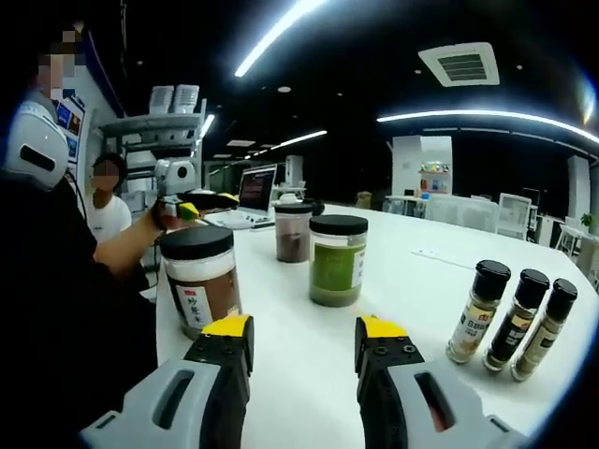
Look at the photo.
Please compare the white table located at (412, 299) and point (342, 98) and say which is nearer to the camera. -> The white table located at (412, 299)
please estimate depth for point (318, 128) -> About 15.7 ft
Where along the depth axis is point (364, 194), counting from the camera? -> About 18.0 ft
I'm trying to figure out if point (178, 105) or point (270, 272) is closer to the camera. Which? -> Point (270, 272)
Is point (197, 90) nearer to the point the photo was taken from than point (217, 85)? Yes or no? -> Yes
